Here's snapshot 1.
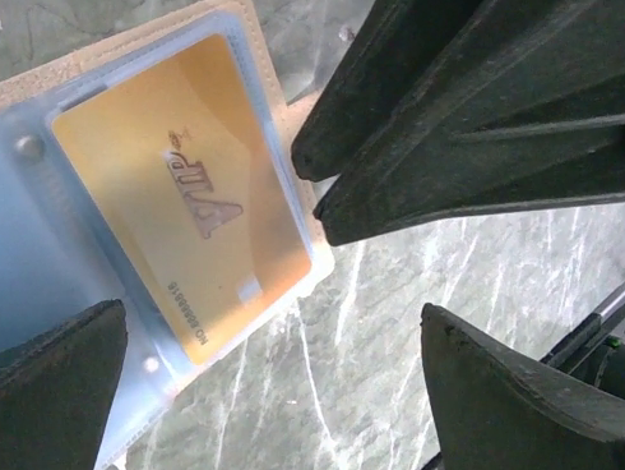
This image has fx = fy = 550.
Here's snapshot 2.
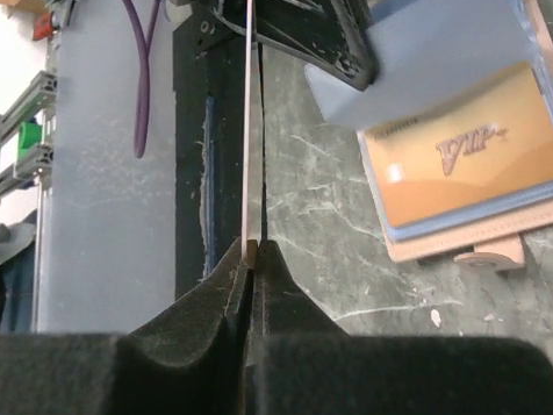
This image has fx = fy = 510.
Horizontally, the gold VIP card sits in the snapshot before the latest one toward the left.
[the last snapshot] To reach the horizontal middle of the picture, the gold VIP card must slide left.
